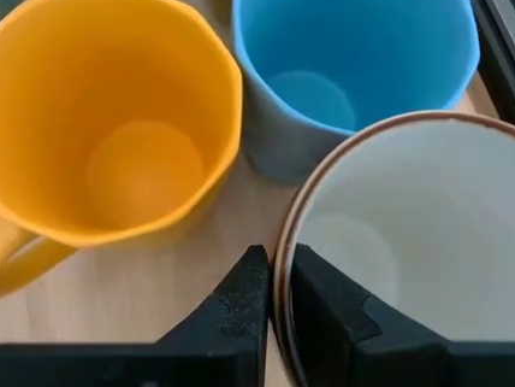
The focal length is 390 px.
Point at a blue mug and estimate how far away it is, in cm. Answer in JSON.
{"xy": [359, 52], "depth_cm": 19.6}
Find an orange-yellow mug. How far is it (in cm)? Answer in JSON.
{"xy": [94, 125], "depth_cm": 19.2}
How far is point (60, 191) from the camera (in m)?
0.170
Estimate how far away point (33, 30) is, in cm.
13.1
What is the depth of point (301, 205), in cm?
10.0
